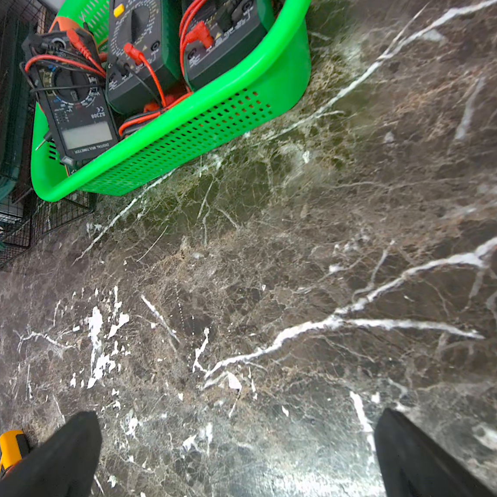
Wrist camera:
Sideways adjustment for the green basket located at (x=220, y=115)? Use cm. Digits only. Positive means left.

1.6

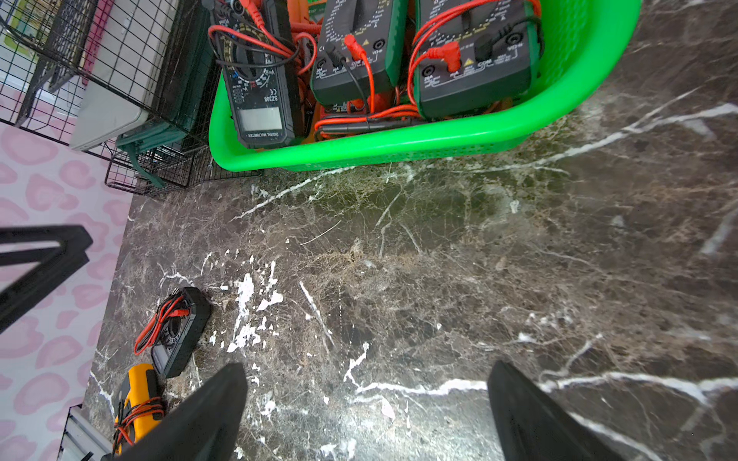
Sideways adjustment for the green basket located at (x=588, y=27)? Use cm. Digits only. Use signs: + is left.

-12.5

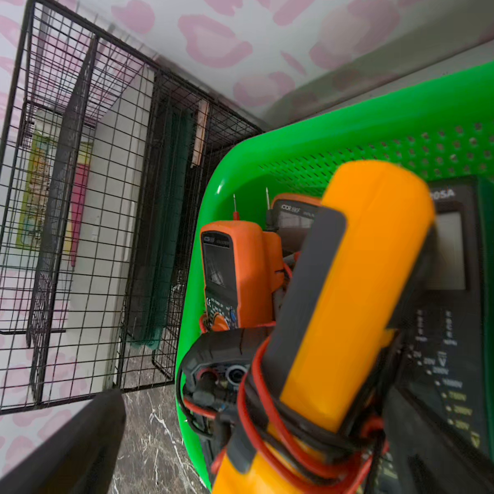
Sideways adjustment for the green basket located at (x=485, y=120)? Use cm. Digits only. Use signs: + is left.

-10.3

